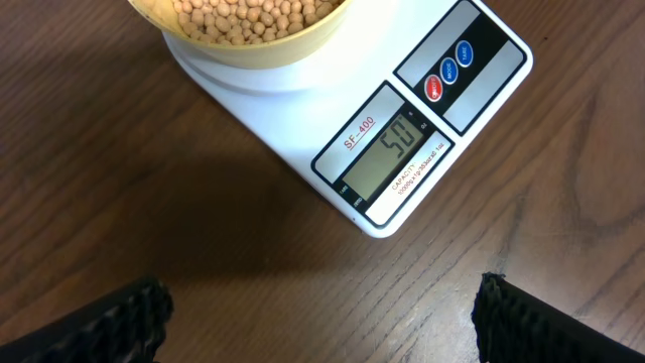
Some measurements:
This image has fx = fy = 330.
What is the distance between the camera and the spot at x=221, y=230 in mm? Answer: roughly 186 mm
depth from camera for the spot at x=583, y=40
Give it in mm. Answer: roughly 207 mm
Guess how far the spot at x=324, y=324 is from the lens. Give it in mm. Answer: roughly 180 mm
